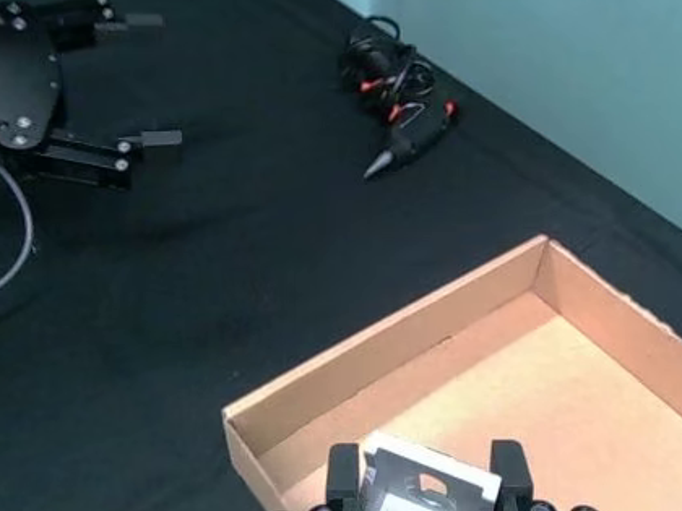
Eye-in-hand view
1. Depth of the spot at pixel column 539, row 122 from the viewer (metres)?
0.857 m
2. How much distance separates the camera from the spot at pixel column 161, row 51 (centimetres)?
56.1 cm
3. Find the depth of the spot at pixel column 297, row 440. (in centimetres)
29.8 cm
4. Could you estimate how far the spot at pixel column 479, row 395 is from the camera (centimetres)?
32.0 cm
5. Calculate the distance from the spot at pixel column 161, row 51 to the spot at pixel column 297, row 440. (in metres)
0.396 m
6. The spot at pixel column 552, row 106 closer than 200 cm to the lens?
Yes
